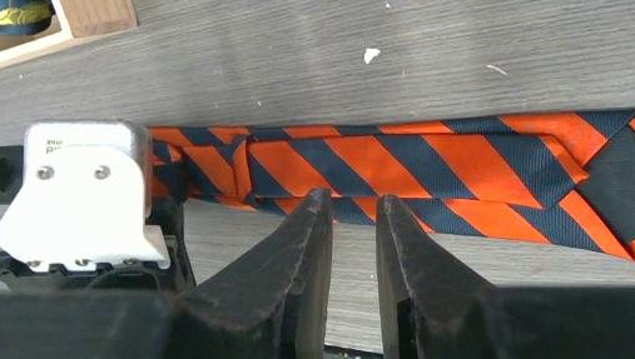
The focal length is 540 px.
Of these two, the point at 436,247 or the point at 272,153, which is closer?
the point at 436,247

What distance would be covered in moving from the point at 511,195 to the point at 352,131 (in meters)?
0.09

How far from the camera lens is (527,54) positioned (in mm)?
231

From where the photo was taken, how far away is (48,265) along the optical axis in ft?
0.80

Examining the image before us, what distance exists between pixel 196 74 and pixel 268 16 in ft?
0.23

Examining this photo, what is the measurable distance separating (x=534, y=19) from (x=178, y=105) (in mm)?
232

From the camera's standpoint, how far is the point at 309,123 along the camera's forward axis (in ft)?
1.02

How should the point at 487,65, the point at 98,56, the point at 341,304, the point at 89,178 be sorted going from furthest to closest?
the point at 98,56 → the point at 341,304 → the point at 487,65 → the point at 89,178

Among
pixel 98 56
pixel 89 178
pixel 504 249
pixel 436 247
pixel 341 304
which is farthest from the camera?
pixel 98 56

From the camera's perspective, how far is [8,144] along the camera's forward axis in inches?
19.51

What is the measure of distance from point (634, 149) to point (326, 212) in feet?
0.51

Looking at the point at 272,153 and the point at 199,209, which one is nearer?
the point at 272,153

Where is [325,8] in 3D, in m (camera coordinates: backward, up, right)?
(-0.277, 0.089, 0.004)

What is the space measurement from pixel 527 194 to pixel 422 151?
0.06 metres

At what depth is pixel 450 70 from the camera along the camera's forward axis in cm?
25.4

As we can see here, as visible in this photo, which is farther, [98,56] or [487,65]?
[98,56]

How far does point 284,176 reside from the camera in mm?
320

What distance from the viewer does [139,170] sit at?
212 mm

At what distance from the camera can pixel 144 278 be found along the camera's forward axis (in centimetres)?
25.0

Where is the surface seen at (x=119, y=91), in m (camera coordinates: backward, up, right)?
(-0.390, 0.062, -0.138)

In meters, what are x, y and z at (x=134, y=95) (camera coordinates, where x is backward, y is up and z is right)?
(-0.383, 0.059, -0.126)

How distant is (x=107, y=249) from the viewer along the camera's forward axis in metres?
0.23

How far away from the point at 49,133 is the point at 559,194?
0.693 feet
